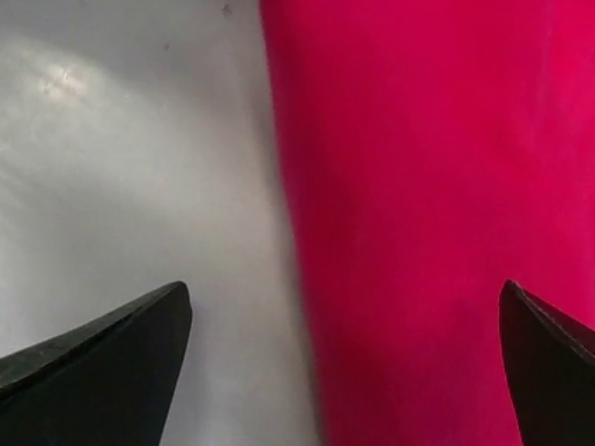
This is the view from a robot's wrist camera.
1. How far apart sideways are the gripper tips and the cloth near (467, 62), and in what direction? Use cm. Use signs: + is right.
+4.0
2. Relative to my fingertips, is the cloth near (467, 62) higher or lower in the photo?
higher
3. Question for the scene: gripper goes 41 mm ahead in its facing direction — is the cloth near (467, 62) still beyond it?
yes
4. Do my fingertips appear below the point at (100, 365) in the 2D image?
no
